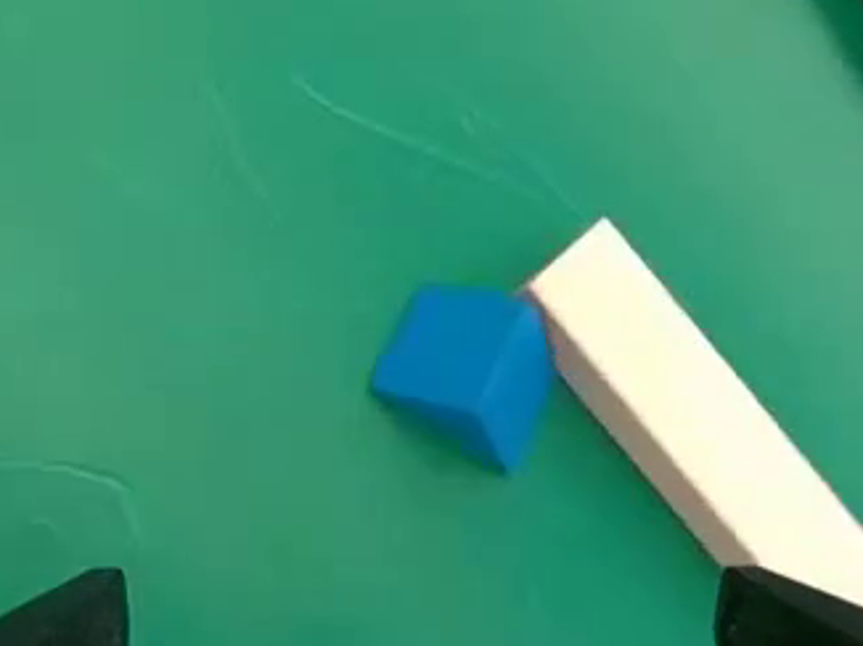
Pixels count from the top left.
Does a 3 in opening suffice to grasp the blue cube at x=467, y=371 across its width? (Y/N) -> Y.
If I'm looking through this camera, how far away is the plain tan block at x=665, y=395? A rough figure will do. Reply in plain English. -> The plain tan block at x=665, y=395 lies at roughly 8 in from the camera.
